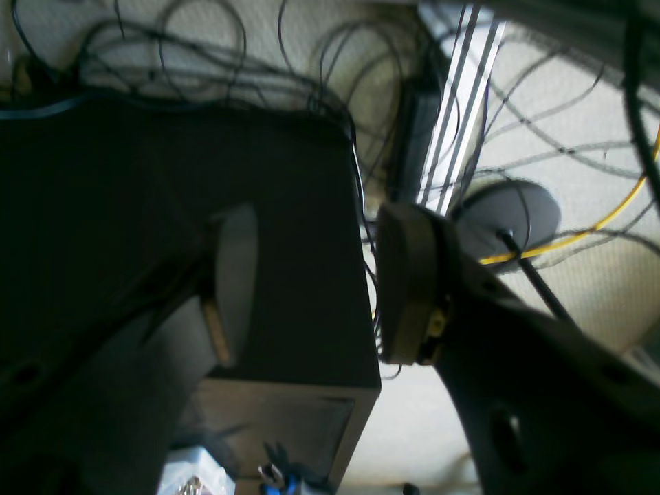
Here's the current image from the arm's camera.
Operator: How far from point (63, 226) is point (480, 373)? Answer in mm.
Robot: About 376mm.
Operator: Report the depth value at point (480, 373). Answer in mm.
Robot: About 80mm.
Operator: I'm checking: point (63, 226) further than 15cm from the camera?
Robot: Yes.
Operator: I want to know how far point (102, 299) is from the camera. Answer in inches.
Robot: About 11.0in.
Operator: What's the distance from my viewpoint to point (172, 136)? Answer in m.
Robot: About 0.499m.
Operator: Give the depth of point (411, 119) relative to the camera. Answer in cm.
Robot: About 57.9cm.
